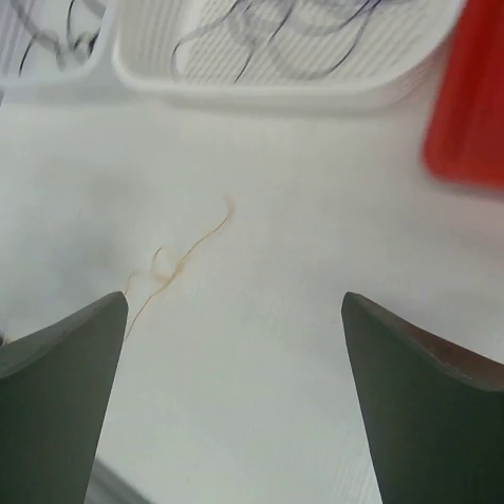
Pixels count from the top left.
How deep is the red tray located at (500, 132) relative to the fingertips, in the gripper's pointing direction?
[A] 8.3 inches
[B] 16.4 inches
A
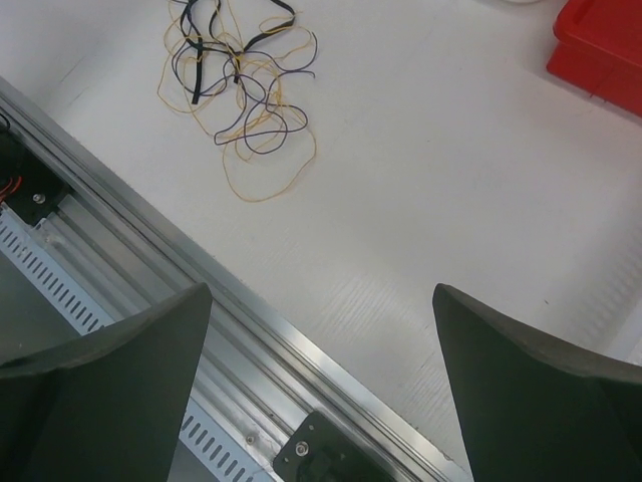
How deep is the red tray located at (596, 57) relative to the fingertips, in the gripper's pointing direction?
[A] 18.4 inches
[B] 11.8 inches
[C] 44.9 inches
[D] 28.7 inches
B
